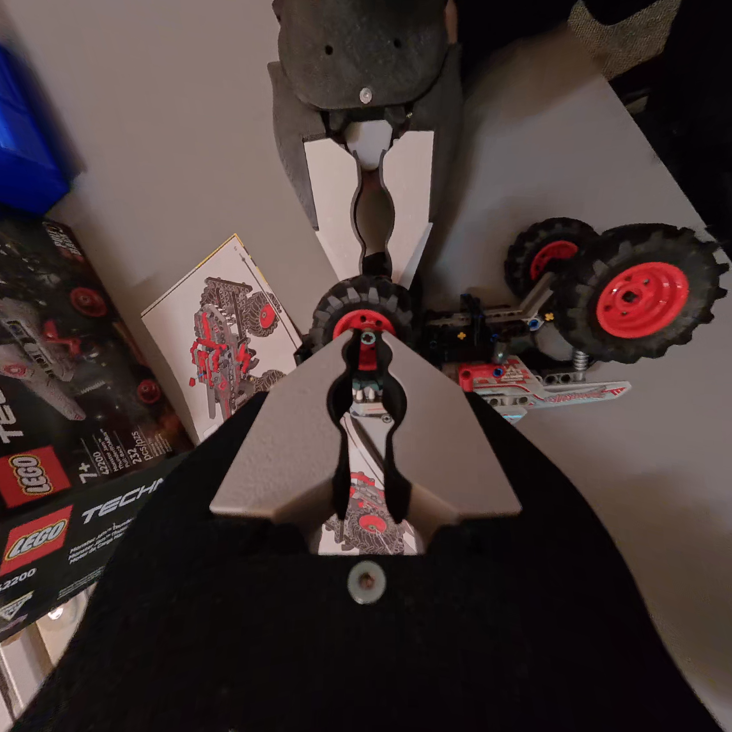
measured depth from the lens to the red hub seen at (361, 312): 142 mm
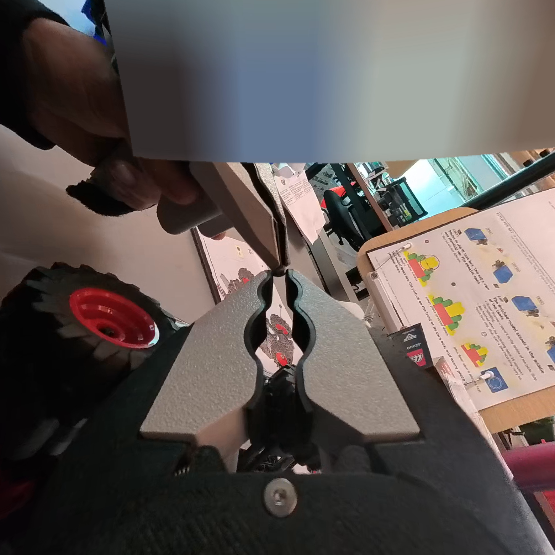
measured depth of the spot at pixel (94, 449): 58 mm
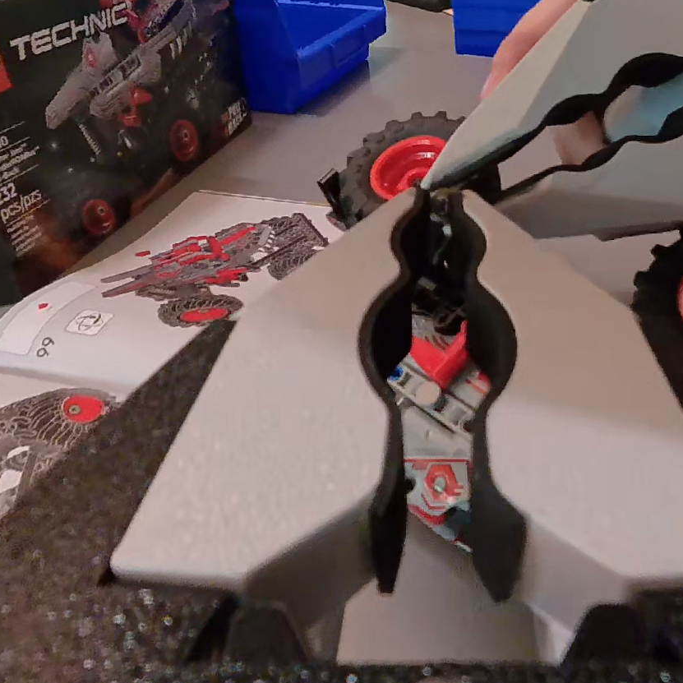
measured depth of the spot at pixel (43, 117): 355 mm
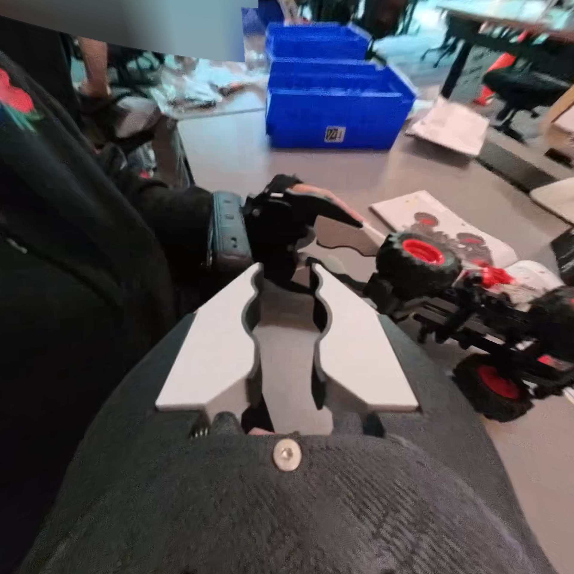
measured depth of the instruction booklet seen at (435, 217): 408 mm
